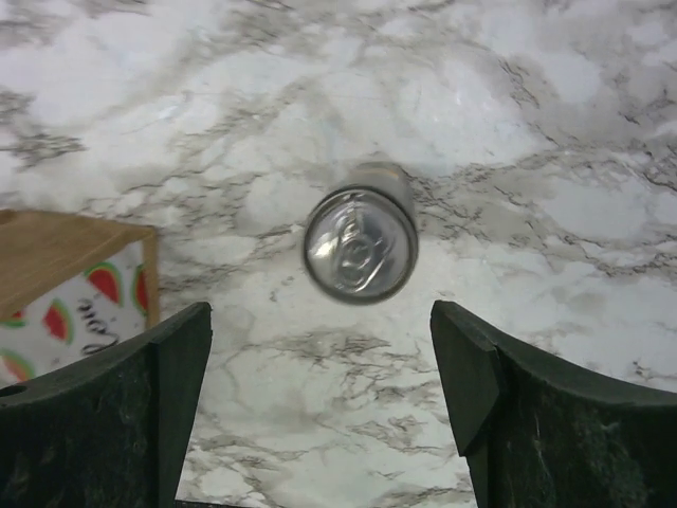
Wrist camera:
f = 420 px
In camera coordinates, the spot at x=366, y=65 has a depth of 30.2 centimetres.
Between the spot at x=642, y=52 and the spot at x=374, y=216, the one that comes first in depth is the spot at x=374, y=216.
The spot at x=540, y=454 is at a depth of 7.3 centimetres.
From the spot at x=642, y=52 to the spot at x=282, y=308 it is 32.7 centimetres.
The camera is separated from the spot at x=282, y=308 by 36.9 centimetres.
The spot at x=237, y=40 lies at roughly 30.7 centimetres from the camera.
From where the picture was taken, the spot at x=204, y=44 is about 31.1 centimetres away.
